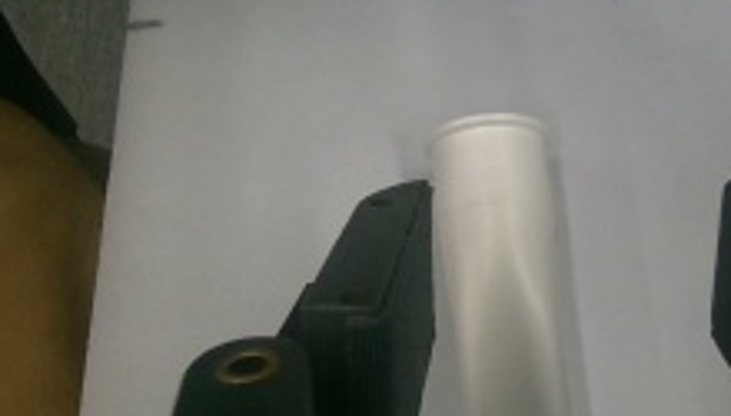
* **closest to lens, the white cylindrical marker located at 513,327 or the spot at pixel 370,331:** the spot at pixel 370,331
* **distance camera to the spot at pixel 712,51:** 168 mm
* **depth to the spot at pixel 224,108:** 181 mm
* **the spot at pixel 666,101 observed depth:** 165 mm
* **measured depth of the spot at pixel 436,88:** 175 mm
